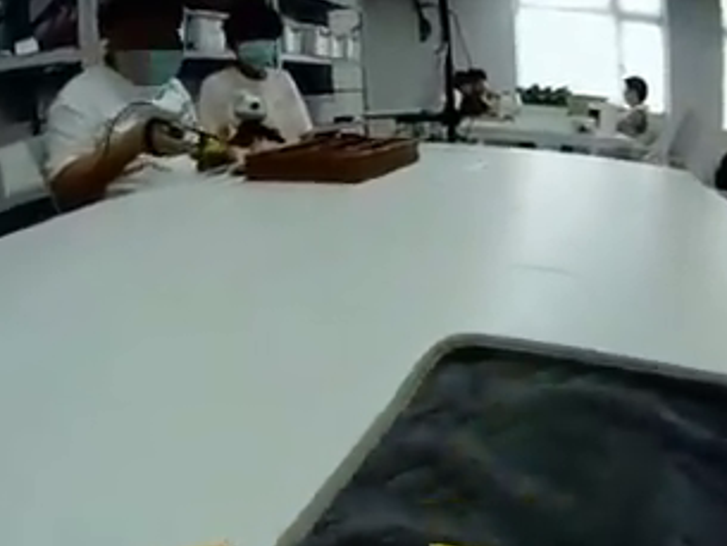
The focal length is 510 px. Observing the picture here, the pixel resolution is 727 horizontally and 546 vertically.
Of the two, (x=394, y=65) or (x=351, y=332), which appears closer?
(x=351, y=332)

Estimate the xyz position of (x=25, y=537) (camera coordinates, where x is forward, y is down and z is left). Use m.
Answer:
(0.150, 0.105, 0.137)

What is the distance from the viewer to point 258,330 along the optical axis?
0.33 metres

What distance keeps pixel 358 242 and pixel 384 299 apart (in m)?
0.16

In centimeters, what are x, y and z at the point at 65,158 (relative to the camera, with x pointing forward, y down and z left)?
(104.7, -29.6, 70.9)

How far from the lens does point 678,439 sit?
0.20m

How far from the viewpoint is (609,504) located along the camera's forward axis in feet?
0.54

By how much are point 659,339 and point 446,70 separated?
1.64m

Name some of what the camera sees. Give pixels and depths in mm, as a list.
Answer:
- wooden tray (327, 158): 896 mm
- white bench (29, 380): 267 mm

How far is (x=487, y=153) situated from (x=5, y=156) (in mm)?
1959

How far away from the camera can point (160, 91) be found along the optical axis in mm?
1243

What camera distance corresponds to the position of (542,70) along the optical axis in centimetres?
487.8

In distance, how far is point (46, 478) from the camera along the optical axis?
0.608 feet

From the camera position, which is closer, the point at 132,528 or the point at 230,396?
the point at 132,528

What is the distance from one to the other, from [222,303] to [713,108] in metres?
5.68

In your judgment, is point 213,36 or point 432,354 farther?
point 213,36

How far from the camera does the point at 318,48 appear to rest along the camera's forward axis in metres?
3.57

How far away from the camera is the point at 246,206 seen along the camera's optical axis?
728 mm
